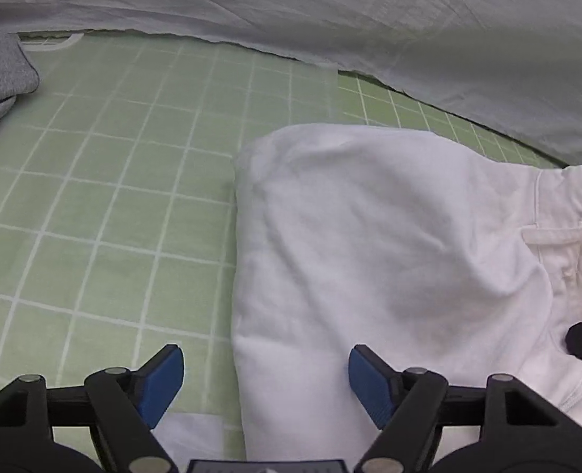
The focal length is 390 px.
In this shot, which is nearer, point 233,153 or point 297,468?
point 297,468

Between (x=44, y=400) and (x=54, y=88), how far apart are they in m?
0.30

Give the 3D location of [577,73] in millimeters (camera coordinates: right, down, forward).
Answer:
(372, -214, 373)

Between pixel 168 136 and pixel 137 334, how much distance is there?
155 mm

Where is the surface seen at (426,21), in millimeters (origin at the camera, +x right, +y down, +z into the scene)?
(152, -237, 367)

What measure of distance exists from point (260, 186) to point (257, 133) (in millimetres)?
107

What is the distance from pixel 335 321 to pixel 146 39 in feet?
1.16

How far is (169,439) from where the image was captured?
16.3 cm

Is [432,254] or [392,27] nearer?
[432,254]

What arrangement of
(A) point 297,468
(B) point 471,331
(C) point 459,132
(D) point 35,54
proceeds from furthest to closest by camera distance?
(C) point 459,132, (D) point 35,54, (B) point 471,331, (A) point 297,468

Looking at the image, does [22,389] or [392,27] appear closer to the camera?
[22,389]

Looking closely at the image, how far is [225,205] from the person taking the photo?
255 millimetres

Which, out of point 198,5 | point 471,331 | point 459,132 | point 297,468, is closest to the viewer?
point 297,468

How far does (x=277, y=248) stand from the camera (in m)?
0.19

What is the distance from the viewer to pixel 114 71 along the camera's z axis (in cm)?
31.1

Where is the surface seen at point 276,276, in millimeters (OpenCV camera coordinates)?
(-7, 19, 185)

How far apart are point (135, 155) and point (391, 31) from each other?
0.30 meters

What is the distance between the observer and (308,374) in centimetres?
15.5

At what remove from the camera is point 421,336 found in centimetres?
16.2

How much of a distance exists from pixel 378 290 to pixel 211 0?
0.36 metres

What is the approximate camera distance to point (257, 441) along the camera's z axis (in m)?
0.15

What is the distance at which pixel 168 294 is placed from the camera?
8.17 inches

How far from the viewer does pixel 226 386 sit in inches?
7.37
